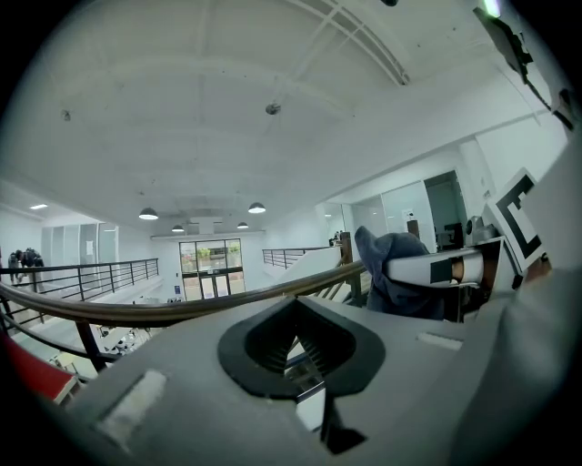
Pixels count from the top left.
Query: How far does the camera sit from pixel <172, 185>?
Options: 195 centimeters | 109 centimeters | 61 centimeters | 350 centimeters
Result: 350 centimeters
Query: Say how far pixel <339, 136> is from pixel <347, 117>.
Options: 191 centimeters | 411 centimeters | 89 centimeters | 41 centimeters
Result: 41 centimeters
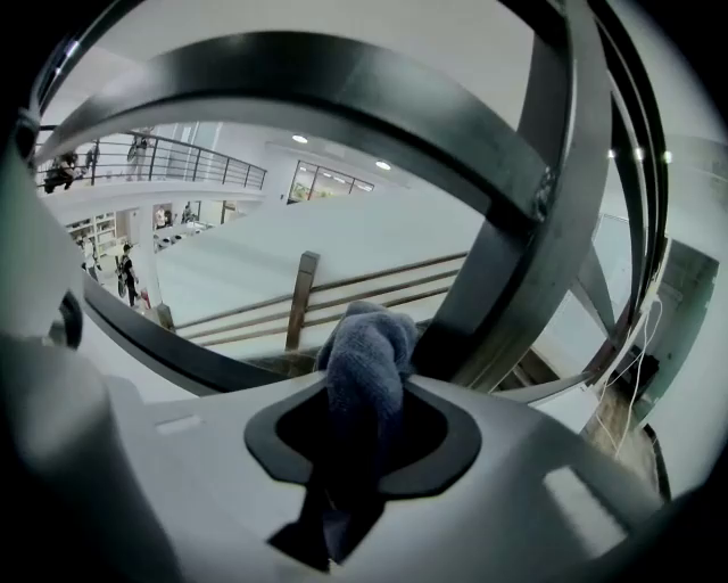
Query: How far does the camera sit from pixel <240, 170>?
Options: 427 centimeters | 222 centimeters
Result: 427 centimeters
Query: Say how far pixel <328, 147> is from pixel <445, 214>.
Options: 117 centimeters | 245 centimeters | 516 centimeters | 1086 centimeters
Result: 516 centimeters
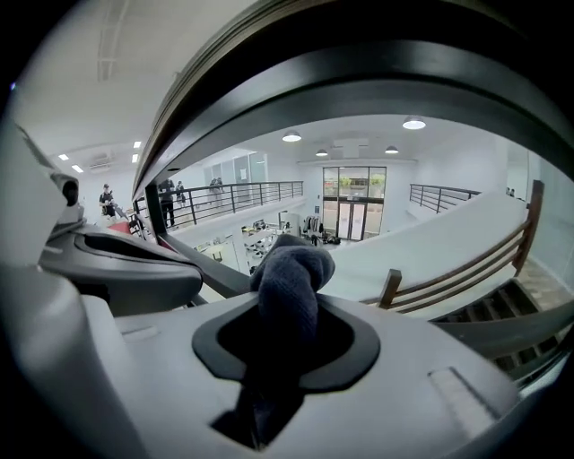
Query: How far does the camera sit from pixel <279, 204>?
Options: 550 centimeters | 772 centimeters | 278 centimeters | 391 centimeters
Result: 550 centimeters
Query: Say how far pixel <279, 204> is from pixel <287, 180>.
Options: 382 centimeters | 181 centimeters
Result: 181 centimeters
